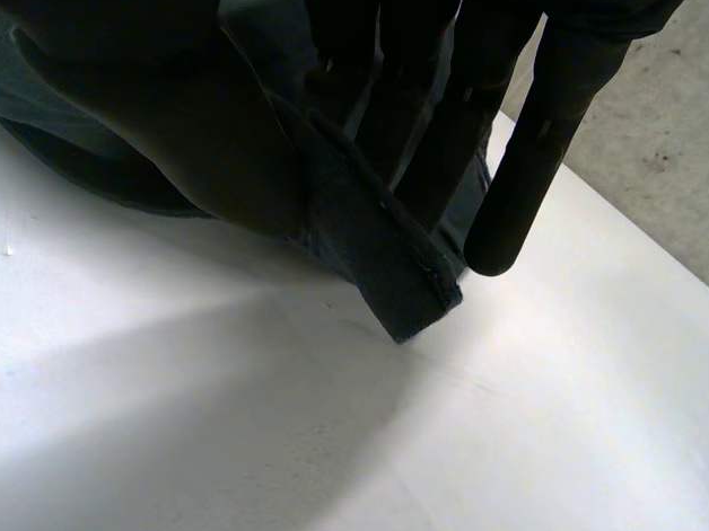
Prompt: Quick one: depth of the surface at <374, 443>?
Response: 15.4 cm.

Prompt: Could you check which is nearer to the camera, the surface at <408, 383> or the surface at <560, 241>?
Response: The surface at <408, 383>.

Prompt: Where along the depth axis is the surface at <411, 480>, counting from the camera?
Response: 15.2 cm.

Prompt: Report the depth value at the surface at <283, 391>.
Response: 15.1 cm.

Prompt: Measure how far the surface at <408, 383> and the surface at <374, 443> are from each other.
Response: 3.3 cm.

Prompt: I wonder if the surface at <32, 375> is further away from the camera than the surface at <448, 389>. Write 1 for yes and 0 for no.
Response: 0

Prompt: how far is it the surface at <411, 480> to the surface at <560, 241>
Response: 29.1 cm.

